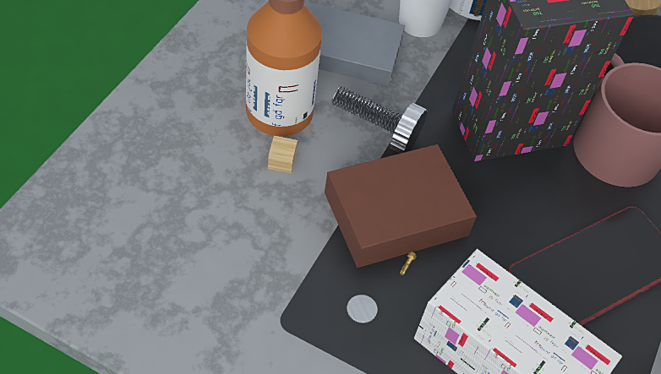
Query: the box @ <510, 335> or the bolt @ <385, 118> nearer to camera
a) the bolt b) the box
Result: b)
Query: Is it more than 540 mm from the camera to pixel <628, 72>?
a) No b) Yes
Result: b)
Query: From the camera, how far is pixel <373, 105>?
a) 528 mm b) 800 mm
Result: b)
